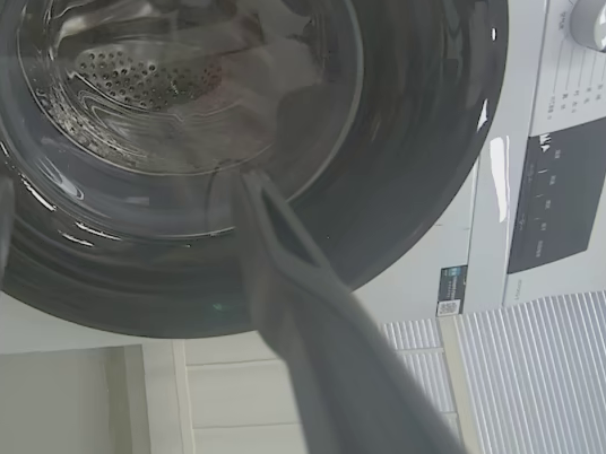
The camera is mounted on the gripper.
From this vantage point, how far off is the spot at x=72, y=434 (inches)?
About 52.7 inches.
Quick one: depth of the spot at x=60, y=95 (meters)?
Maybe 0.454 meters.
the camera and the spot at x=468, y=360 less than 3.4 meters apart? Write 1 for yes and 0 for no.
1
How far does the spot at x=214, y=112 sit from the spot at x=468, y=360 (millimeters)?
Approximately 1668 millimeters.
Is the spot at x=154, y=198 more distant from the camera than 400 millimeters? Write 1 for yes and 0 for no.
1
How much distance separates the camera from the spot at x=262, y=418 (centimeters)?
209.5 centimeters from the camera.
